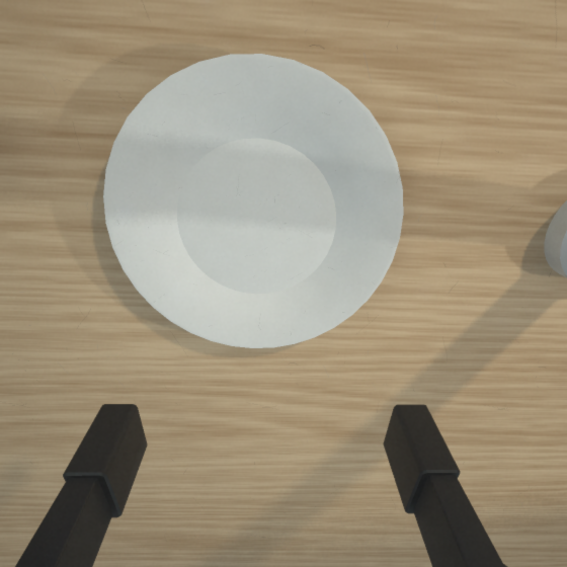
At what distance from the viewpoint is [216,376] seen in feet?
1.06

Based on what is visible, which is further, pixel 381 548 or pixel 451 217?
pixel 381 548

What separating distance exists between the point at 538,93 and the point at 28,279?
408mm

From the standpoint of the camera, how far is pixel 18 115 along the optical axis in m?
0.22

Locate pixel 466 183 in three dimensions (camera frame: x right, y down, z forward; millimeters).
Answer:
(139, -76, 246)

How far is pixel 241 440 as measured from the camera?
368mm

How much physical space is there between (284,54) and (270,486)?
1.474 feet

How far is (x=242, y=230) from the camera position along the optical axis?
0.25m

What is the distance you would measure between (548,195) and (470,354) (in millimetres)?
157

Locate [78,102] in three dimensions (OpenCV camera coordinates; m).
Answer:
(-0.135, -0.119, 0.214)

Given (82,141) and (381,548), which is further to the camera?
(381,548)

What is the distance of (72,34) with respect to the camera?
198 millimetres

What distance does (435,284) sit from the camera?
0.934 ft

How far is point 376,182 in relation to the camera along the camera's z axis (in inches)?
9.01

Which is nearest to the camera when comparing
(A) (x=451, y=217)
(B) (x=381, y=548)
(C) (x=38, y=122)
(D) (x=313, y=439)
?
(C) (x=38, y=122)

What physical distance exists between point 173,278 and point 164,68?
0.475 feet

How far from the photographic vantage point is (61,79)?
0.684ft
